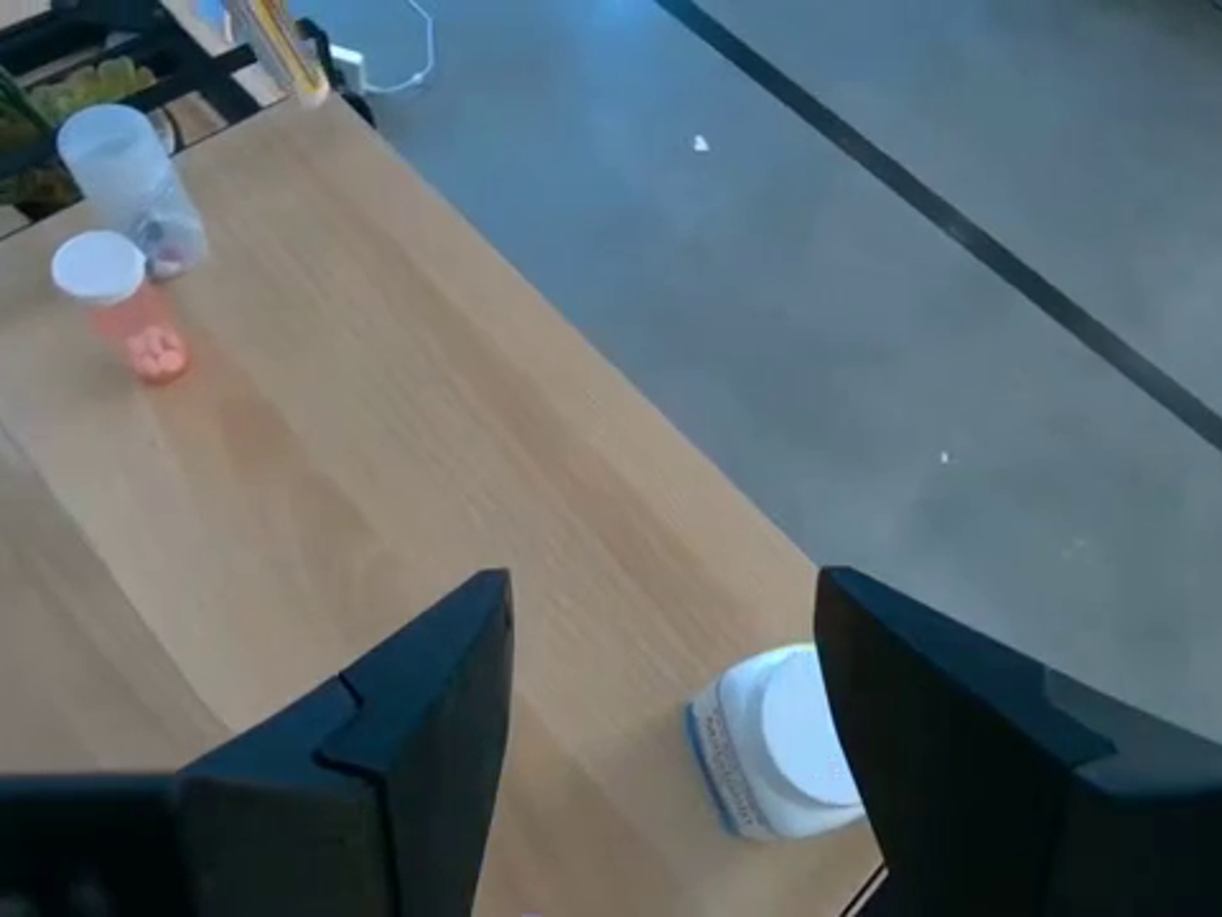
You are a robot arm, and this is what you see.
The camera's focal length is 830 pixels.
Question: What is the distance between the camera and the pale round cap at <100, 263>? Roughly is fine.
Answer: Around 0.27 m.

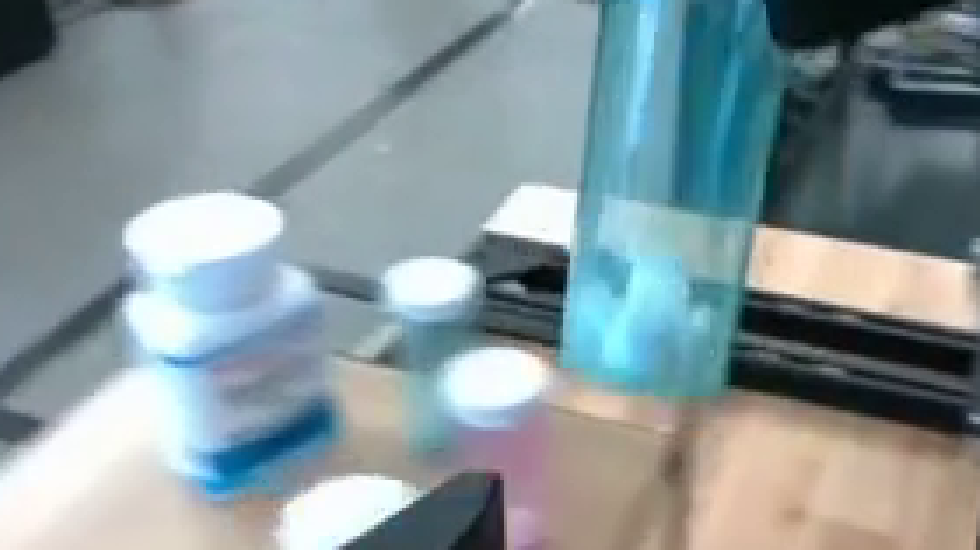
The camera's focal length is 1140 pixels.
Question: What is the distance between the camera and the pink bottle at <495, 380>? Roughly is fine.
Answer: Around 0.30 m.

